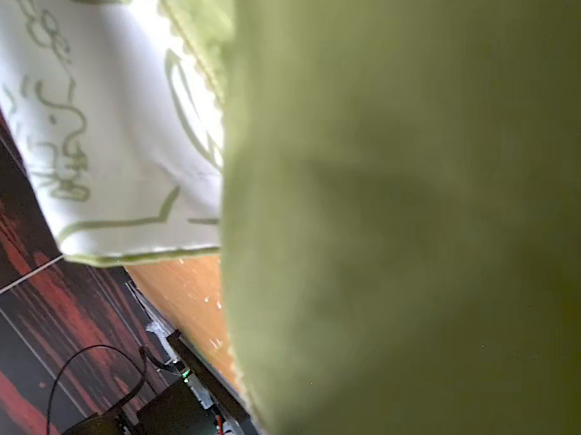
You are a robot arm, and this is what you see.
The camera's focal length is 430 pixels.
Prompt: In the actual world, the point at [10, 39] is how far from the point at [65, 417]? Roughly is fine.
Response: approximately 0.70 metres

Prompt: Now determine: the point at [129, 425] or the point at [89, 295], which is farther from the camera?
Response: the point at [89, 295]

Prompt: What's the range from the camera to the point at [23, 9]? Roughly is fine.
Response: approximately 0.10 metres

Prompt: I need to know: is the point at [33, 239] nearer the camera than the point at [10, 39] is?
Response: no

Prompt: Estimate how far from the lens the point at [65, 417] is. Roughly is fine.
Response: approximately 0.66 metres

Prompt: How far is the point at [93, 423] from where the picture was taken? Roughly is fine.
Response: approximately 0.38 metres

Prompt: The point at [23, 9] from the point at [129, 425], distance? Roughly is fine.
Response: approximately 0.37 metres

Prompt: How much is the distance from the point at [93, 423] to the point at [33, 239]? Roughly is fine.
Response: approximately 0.34 metres

